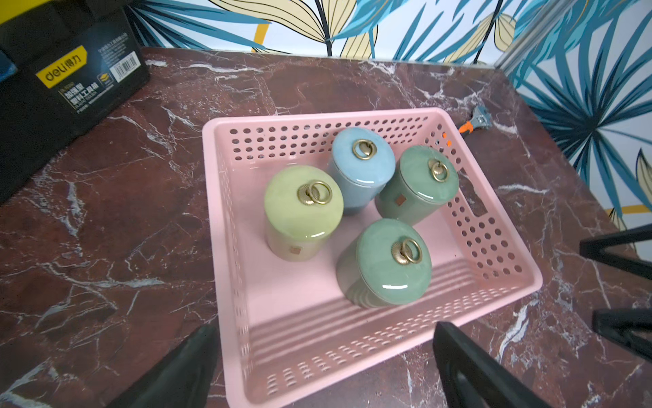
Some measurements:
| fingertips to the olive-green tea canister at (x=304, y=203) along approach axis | 13 cm |
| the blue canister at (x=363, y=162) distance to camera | 26 cm |
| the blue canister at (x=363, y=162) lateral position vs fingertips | Right by 4 cm |
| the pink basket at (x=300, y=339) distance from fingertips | 18 cm |
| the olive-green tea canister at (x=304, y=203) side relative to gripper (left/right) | Left |
